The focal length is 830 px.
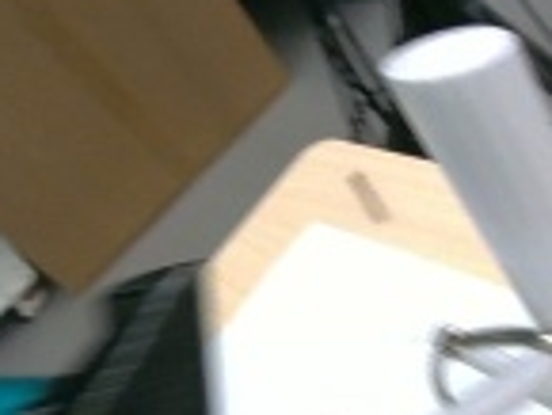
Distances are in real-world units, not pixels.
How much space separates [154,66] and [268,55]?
0.941 ft

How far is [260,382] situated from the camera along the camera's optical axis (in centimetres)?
48.3

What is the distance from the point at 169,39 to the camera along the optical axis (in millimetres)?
1872

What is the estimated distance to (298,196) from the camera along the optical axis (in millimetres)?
619

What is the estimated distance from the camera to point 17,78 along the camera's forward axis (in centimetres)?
173.8

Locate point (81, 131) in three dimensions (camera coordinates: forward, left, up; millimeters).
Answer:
(1840, 399, 155)

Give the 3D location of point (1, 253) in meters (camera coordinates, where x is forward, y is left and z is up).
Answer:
(2.102, 0.649, -0.116)

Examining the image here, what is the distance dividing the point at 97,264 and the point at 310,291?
1.498m

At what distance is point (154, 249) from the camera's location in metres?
1.919

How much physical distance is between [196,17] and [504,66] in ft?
5.990

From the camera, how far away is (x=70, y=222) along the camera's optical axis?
1888 millimetres

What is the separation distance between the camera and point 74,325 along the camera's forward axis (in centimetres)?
186.1

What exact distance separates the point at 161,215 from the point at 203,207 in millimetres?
126

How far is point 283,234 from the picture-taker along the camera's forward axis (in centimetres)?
59.8

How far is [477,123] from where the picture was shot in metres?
0.120

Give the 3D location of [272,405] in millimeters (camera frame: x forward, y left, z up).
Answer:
(465, 1, -112)

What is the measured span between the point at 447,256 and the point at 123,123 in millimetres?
1483

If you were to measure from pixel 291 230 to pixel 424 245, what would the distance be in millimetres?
127
